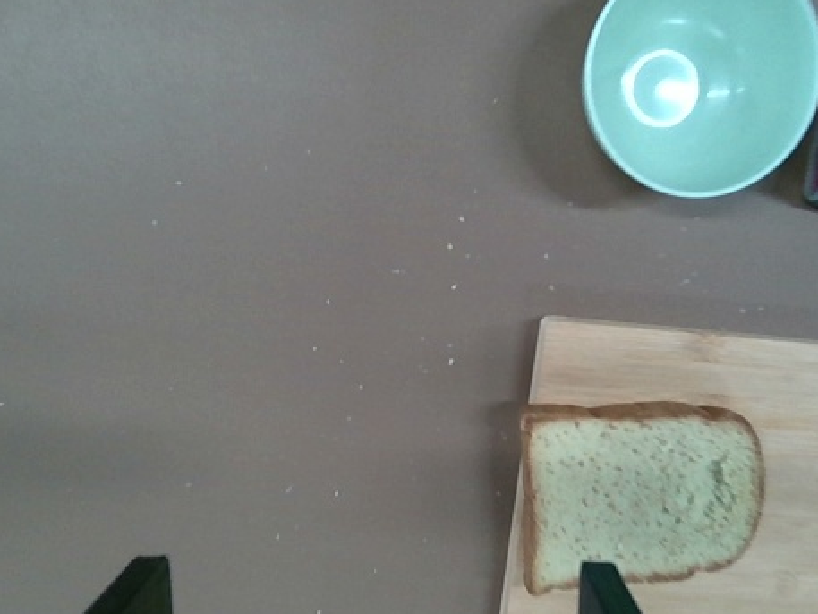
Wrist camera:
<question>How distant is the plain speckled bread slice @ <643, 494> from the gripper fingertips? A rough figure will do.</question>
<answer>About 277 millimeters straight-line.</answer>
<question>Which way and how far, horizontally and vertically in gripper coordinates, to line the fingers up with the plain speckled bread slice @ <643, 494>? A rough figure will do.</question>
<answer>Move 139 millimeters right and 66 millimeters down.</answer>
